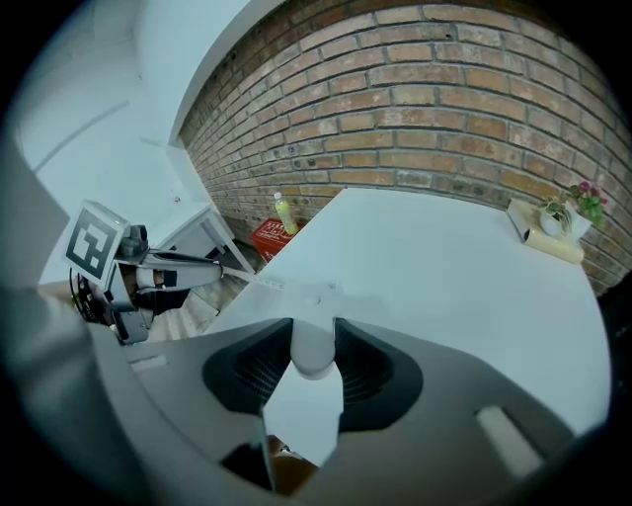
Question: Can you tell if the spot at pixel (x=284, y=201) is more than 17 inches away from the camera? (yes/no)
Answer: yes

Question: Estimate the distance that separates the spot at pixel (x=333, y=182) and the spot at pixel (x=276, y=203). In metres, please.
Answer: about 0.273 metres

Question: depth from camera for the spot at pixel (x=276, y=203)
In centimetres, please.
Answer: about 64.7 centimetres

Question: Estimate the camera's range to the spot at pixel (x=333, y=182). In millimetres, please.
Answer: about 542 millimetres

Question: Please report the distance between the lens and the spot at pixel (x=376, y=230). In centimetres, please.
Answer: about 31.5 centimetres

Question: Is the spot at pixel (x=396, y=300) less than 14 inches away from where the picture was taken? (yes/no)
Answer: yes

